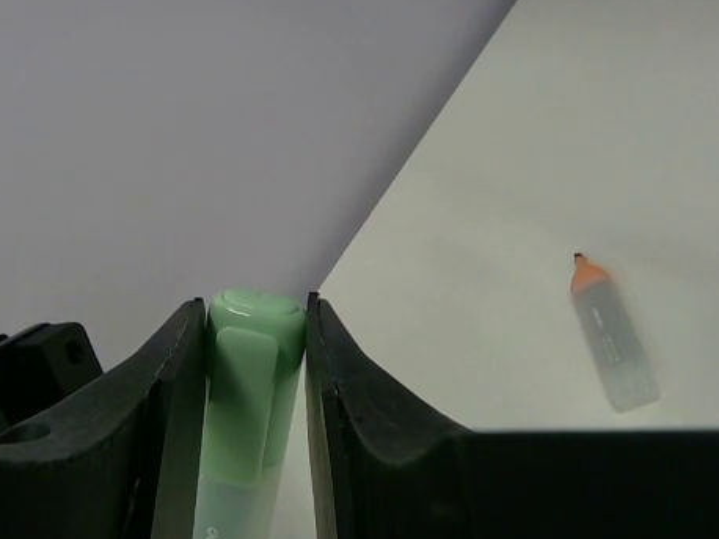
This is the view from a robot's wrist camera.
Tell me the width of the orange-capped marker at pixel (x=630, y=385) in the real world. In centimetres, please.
About 2.4 cm.
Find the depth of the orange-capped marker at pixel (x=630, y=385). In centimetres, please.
About 31.4 cm.
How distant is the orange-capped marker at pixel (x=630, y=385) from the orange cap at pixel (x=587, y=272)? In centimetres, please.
About 7.7 cm.
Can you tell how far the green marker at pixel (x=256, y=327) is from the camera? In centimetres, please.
About 13.4 cm.
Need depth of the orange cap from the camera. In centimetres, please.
About 36.8 cm.
